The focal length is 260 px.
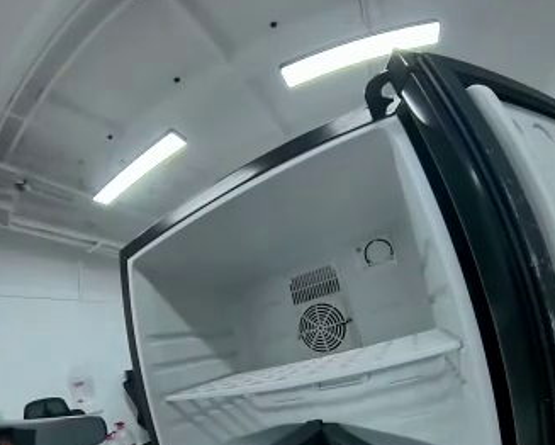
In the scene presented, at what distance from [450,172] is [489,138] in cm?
3.2

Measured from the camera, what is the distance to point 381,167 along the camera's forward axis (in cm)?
25.0

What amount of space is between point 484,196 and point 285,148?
6.89 inches

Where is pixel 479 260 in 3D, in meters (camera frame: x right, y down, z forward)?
(0.117, 0.016, 0.123)

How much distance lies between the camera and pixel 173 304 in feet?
1.195

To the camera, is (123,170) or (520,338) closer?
(520,338)

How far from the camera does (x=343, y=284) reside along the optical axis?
377 millimetres

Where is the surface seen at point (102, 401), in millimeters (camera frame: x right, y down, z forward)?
(-2348, 2051, 2496)

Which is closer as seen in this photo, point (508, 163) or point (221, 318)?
point (508, 163)

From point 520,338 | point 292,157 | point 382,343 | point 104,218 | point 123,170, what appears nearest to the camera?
point 520,338

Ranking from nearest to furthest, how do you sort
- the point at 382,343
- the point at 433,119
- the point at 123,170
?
the point at 433,119 < the point at 382,343 < the point at 123,170

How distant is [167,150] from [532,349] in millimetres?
2545

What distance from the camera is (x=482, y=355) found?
11.8 centimetres

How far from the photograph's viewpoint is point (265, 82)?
8.471ft

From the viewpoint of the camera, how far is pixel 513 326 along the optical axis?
0.316 ft

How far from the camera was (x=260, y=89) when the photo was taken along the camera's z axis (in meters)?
2.649

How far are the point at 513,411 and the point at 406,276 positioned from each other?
254 mm

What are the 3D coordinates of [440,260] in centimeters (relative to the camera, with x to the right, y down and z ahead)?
(11.6, 2.2, 16.0)

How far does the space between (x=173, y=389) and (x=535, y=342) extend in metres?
0.385

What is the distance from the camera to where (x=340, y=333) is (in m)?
0.351

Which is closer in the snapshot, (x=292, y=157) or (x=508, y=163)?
(x=508, y=163)

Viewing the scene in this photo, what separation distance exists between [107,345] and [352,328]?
3.819 meters

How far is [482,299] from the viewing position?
4.97 inches
